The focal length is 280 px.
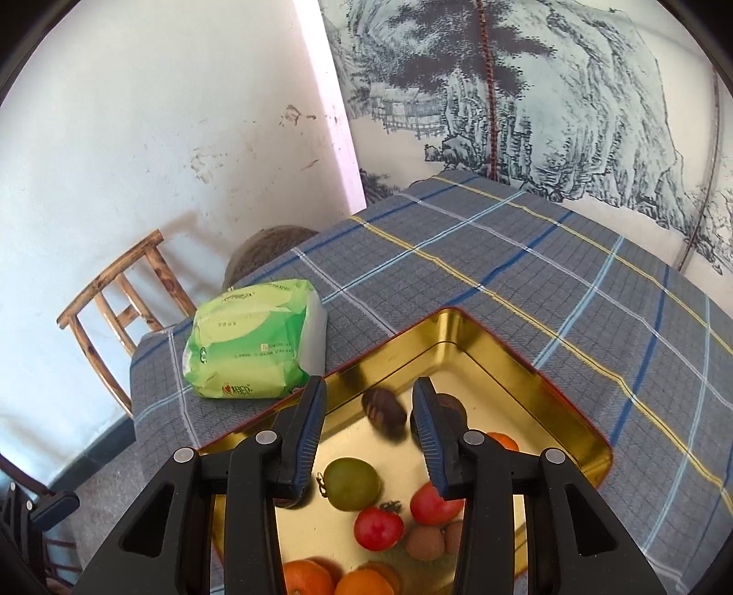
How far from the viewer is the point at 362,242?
384mm

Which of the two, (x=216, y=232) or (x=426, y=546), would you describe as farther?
(x=216, y=232)

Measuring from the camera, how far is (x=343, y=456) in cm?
19.2

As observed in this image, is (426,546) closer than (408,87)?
Yes

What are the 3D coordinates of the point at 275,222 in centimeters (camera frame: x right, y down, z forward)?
(-31.2, -30.0, 89.5)

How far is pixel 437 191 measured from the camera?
1.542 feet

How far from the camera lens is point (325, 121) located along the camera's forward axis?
79.6 centimetres

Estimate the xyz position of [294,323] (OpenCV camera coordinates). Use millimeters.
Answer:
(-57, 10, 219)

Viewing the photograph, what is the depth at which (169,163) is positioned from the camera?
1.865ft

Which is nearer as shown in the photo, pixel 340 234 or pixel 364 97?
pixel 340 234

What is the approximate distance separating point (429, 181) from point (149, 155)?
29.33 inches

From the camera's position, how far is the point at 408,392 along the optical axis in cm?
22.1

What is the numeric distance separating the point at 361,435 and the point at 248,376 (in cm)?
10.0

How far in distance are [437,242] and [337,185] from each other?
0.74 m

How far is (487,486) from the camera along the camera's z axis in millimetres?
56

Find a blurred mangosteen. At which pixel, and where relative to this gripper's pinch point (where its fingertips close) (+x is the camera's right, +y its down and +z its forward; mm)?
[383,414], offset (11, 38, 64)

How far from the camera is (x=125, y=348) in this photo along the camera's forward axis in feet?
1.78

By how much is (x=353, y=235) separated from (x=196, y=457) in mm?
369
